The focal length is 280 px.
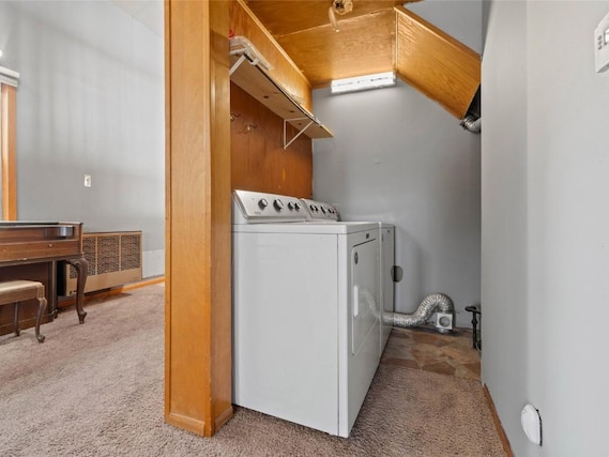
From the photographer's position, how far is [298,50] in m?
2.42

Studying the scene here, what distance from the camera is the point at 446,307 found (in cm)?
247

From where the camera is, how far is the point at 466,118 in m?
2.47

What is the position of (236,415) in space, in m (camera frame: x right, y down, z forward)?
(-0.32, 0.90, 1.36)

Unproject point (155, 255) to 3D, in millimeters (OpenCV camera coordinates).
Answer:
(-2102, 381, 4079)

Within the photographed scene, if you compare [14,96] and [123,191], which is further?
[123,191]

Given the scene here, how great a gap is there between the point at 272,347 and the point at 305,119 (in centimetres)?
182

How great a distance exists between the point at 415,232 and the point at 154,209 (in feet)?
11.5

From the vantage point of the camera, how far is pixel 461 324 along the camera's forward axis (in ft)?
8.34

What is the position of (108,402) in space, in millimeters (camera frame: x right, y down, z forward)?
(-980, 876, 1450)

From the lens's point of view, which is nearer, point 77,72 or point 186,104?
point 186,104

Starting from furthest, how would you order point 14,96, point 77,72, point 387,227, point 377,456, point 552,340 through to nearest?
point 77,72
point 14,96
point 387,227
point 377,456
point 552,340

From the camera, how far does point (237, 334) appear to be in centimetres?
141

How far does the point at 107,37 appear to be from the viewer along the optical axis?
3.46 metres

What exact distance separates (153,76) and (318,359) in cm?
442

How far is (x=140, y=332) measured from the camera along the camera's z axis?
2.38 meters

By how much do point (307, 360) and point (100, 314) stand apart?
8.52 ft

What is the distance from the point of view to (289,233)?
4.20 ft

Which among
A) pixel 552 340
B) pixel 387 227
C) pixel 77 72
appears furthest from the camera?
pixel 77 72

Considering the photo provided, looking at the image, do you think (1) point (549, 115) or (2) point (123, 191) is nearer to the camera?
(1) point (549, 115)

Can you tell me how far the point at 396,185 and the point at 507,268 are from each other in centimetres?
178

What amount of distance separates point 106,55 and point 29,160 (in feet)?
5.17

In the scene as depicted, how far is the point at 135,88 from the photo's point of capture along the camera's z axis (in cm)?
376
